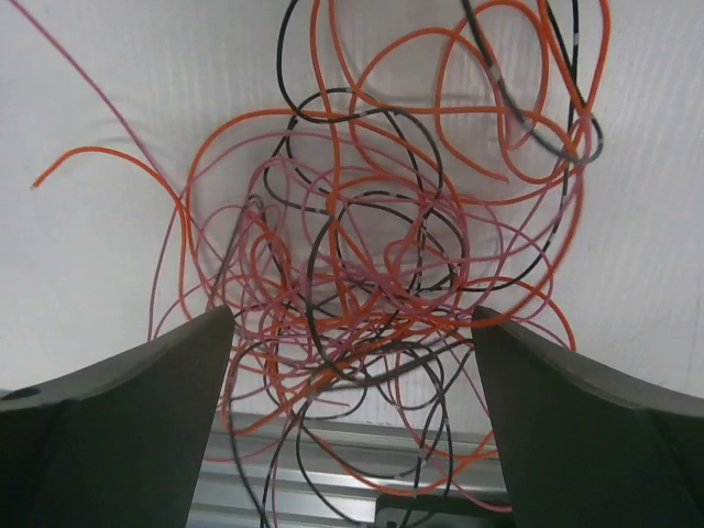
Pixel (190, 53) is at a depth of 166 mm.
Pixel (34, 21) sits 168 mm from the camera.
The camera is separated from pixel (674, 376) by 201 mm.
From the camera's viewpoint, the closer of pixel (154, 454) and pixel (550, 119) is pixel (154, 454).
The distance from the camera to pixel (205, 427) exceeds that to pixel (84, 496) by 53 mm.
